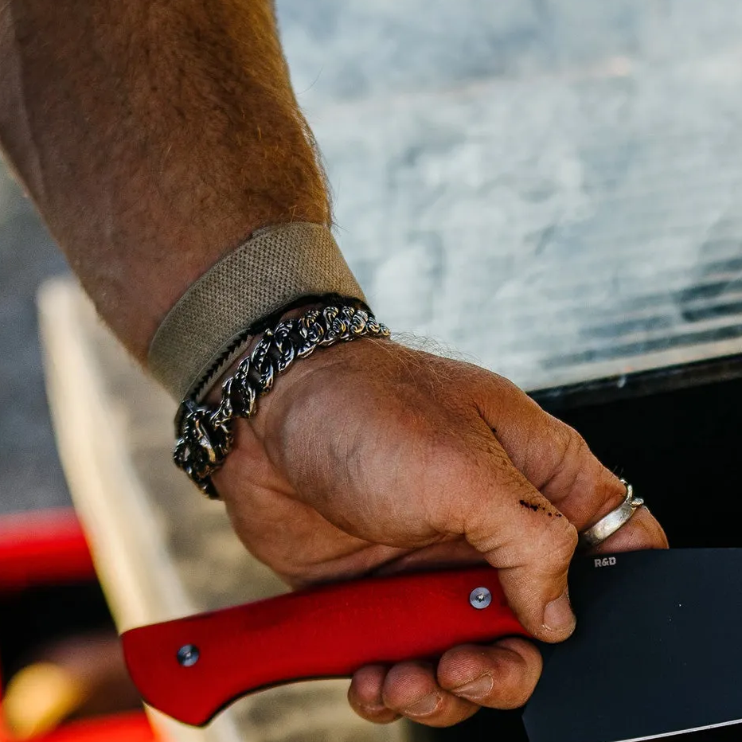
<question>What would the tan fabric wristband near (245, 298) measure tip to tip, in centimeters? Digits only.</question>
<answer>6.7</answer>
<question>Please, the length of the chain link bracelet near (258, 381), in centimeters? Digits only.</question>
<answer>7.0</answer>
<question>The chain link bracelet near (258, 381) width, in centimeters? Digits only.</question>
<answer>1.2</answer>
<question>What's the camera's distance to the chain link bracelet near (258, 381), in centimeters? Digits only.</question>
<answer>71.6</answer>
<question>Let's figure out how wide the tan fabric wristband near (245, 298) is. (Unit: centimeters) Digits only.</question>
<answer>2.2</answer>
